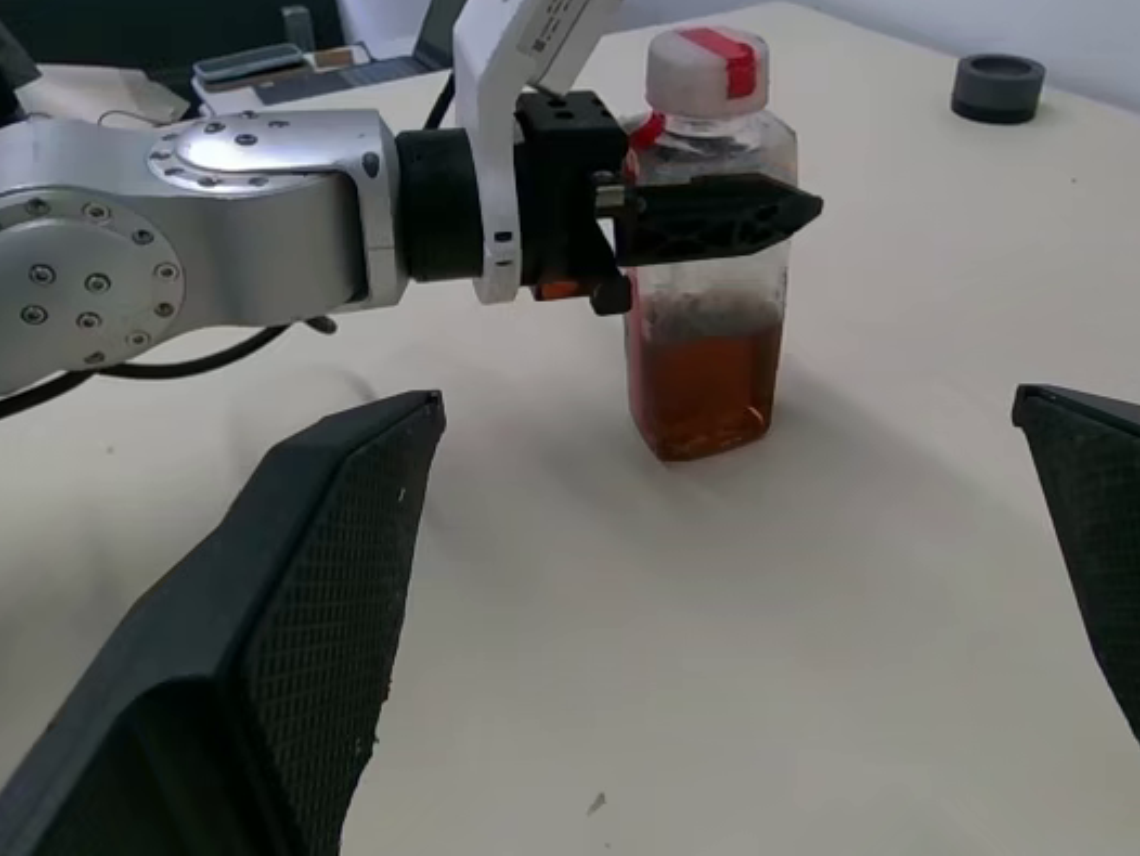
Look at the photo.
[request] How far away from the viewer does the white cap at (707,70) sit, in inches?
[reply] The depth is 10 in.
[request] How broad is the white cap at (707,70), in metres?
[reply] Maybe 0.04 m.
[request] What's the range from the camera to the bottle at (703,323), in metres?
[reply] Roughly 0.30 m.
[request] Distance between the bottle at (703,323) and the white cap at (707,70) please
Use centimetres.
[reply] I get 9 cm.
